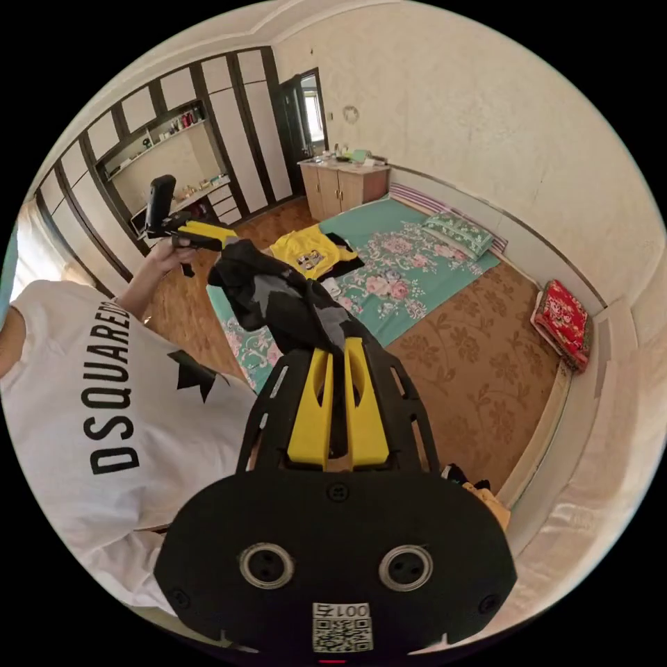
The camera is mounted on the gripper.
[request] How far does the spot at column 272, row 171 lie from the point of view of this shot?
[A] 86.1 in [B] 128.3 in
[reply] [A]
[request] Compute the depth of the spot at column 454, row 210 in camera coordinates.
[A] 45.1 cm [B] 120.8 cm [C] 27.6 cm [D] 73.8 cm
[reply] [B]
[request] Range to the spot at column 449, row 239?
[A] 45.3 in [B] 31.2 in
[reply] [A]
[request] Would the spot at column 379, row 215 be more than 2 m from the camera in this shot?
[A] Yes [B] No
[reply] [B]
